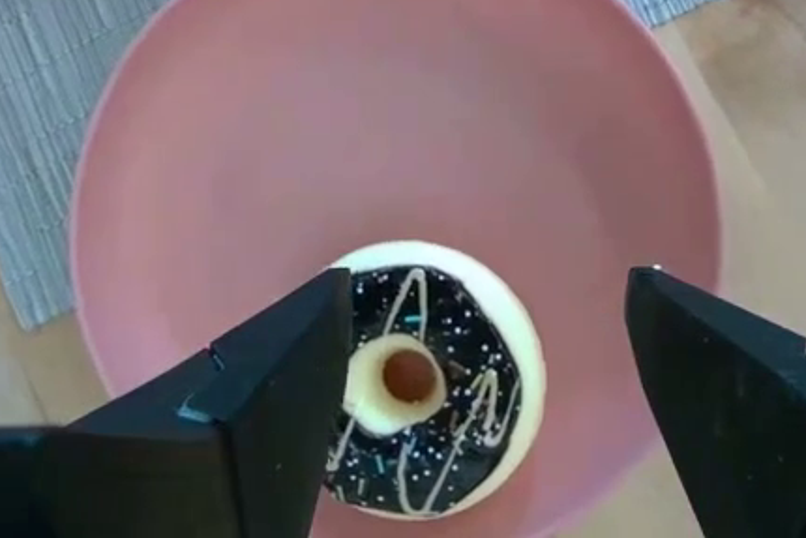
need to line the fingers up with the chocolate donut seen at x=415, y=373, which way, left or right?
left

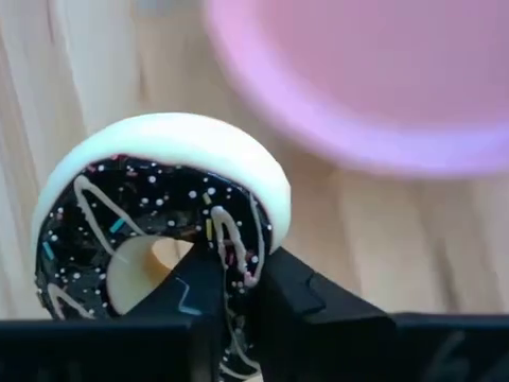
need to line the fingers up with the chocolate donut seen at x=160, y=229, which way, left or right?
left

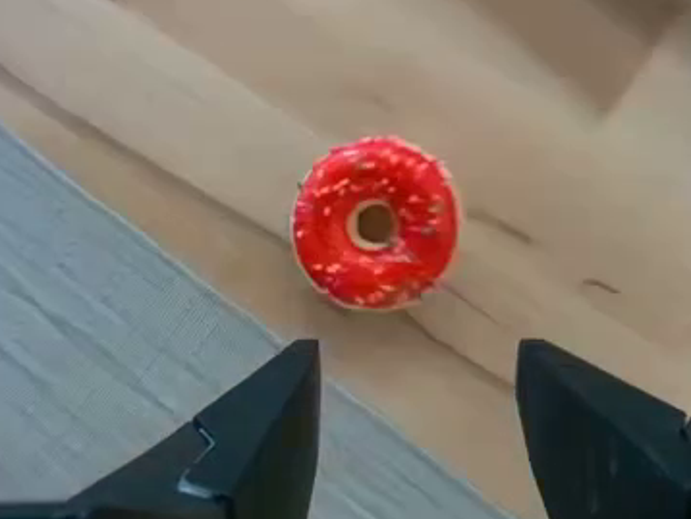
need to line the fingers up with the tiny red donut seen at x=375, y=222, which way, left or right?
left

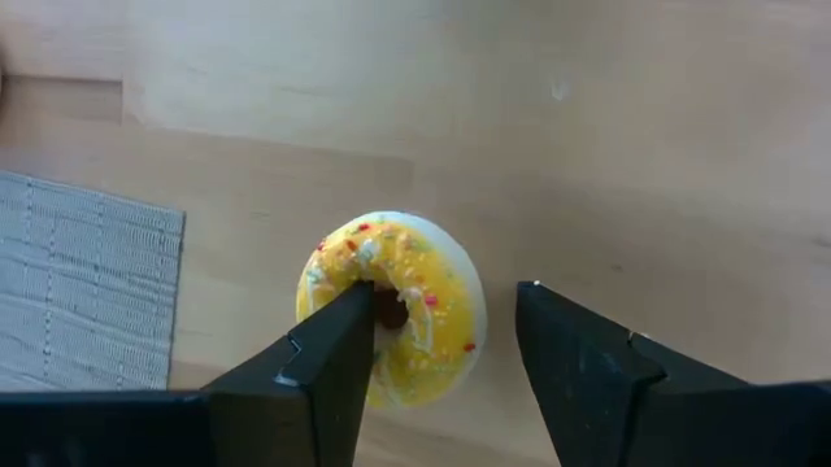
need to line the fingers up with the small yellow donut seen at x=390, y=305, which way, left or right?
left

